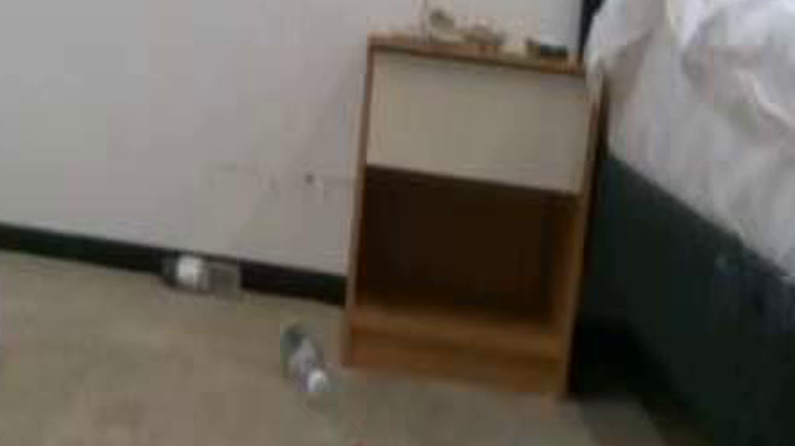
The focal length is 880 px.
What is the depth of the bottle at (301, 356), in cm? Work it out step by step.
True size ≈ 12.6 cm
Edge pixels: (292, 325), (313, 395)
Apparent size = √((313 − 292)² + (395 − 325)²) = 73 px
Depth = focal length × true size ÷ apparent size = 880 × 12.6 ÷ 73 = 151.9 cm
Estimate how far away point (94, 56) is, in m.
1.846
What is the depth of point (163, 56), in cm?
182.7
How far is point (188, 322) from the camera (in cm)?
166.6
